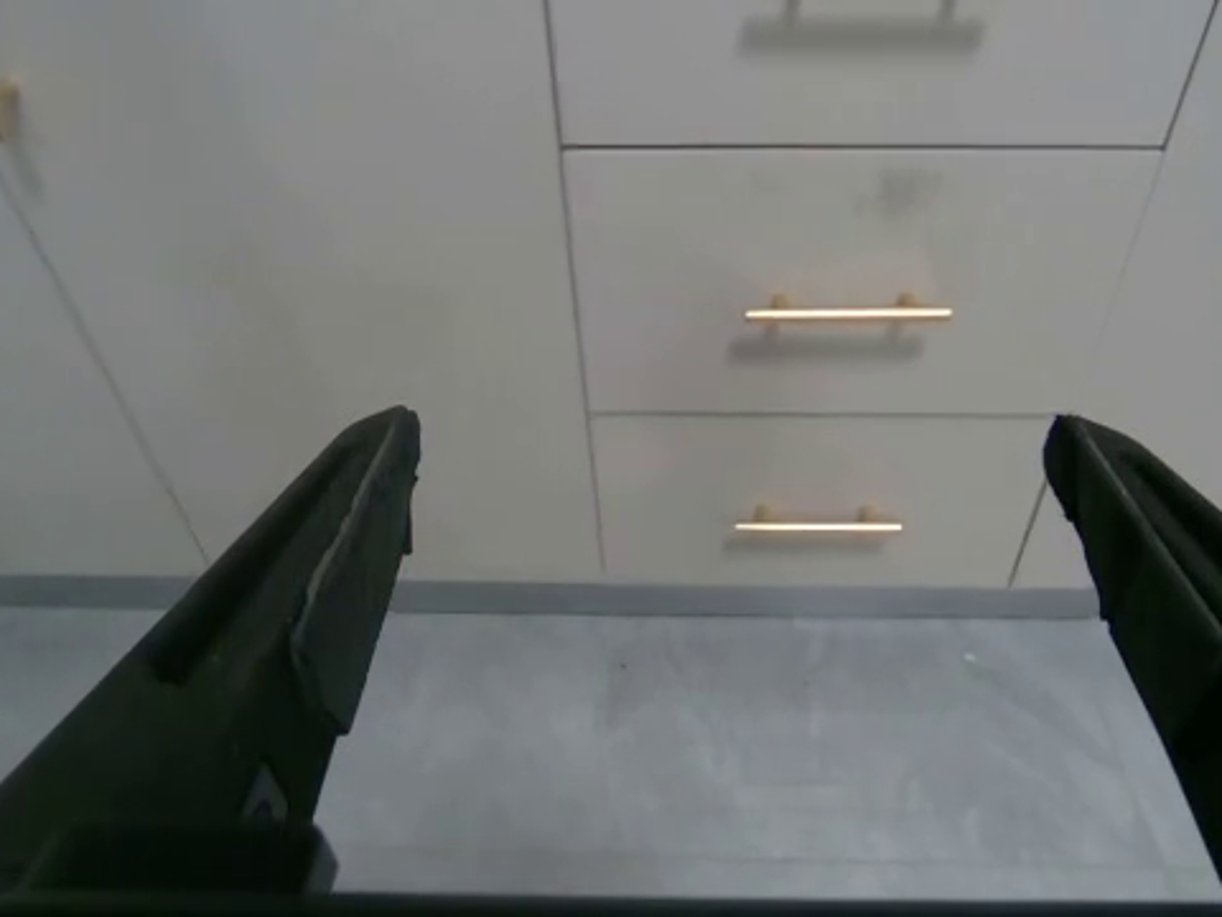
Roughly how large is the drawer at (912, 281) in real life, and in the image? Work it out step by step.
Physical size ≈ 43.2 cm
Edges: (579, 281), (1116, 281)
Size in pixels = 1116 − 579 = 537 px
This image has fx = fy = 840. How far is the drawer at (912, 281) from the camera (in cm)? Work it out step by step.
Depth = focal length × physical size ÷ size in pixels = 840 × 43.2 ÷ 537 = 67.6 cm
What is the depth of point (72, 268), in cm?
66.6
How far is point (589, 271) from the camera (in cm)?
65.6
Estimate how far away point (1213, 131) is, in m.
0.595
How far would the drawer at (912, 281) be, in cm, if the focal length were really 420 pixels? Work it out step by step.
Depth = focal length × physical size ÷ size in pixels = 420 × 43.2 ÷ 537 = 33.8 cm
